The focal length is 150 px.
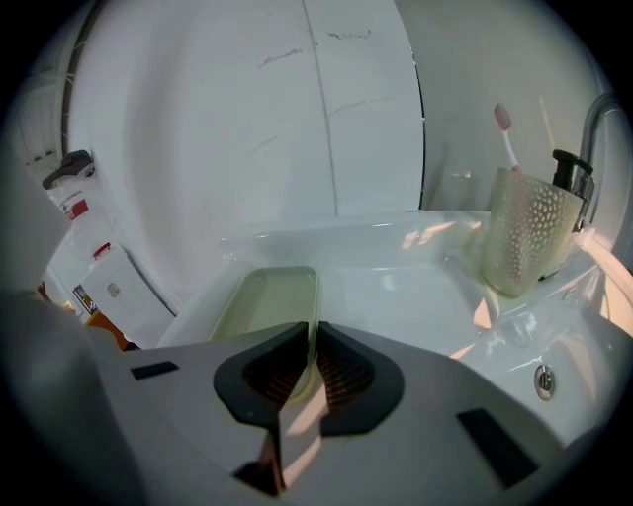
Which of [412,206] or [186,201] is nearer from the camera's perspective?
[412,206]

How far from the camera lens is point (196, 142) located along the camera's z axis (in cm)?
15.5

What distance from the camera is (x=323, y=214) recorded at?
185mm

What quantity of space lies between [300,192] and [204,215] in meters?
0.185

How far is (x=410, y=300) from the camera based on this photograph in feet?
0.426

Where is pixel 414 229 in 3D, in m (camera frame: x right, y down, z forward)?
(0.109, -0.021, 0.147)

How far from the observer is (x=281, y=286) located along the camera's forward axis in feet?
0.505

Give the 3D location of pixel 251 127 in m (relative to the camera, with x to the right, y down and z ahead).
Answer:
(-0.076, -0.143, 0.139)

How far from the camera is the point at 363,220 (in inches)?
6.47

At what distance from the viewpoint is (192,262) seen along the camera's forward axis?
1.018 feet

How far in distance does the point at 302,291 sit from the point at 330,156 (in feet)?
0.479

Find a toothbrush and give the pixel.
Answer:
(502, 117)

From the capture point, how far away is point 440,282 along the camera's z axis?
0.134 meters

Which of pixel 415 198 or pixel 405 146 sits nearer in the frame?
pixel 405 146

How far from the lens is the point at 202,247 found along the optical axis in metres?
0.270

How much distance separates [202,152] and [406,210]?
0.290m

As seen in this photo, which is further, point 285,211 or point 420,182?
point 285,211

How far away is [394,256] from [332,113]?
0.169 m
